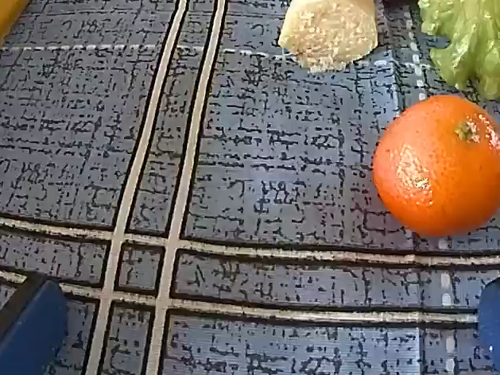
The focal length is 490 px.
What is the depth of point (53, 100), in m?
0.15
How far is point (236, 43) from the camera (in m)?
0.16
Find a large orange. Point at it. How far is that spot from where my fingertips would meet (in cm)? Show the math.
Where the fingertips would meet: at (272, 264), depth ≈ 13.1 cm
Large orange: at (441, 160), depth ≈ 10.7 cm
Ahead = object depth - fingertip depth = 10.7 - 13.1 = -2.4 cm
Right of the fingertips ≈ 3.8 cm
Down from the fingertips ≈ -3.0 cm
Straight-line distance = √(ahead² + right² + down²) = √((-2.4)² + 3.8² + (-3.0)²) = 5.4 cm
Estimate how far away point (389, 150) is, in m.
0.11
